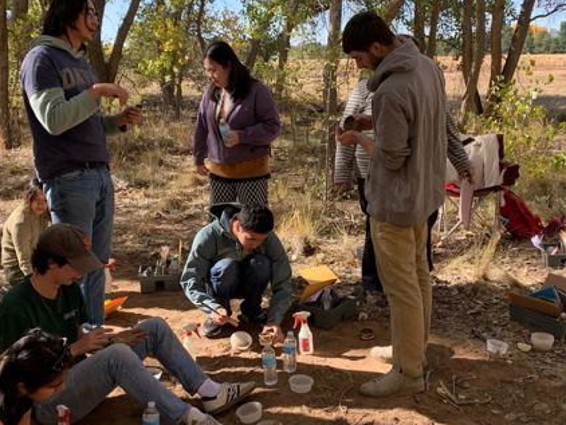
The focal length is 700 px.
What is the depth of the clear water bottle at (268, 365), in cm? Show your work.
Edges: (267, 344), (270, 387)
True span: about 24.5 cm
Span in the image = sqrt((270 - 267)^2 + (387 - 344)^2) = 43 px
Depth = focal length * true span / span in the image = 700 * 24.5 / 43 = 398.8 cm
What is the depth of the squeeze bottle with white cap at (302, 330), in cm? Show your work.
Edges: (300, 311), (307, 355)
True span: about 28.1 cm
Span in the image = sqrt((307 - 300)^2 + (355 - 311)^2) = 45 px
Depth = focal length * true span / span in the image = 700 * 28.1 / 45 = 437.1 cm
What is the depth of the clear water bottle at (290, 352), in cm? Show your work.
Edges: (289, 331), (289, 373)
True span: about 24.7 cm
Span in the image = 373 - 331 = 42 px
Depth = focal length * true span / span in the image = 700 * 24.7 / 42 = 411.7 cm
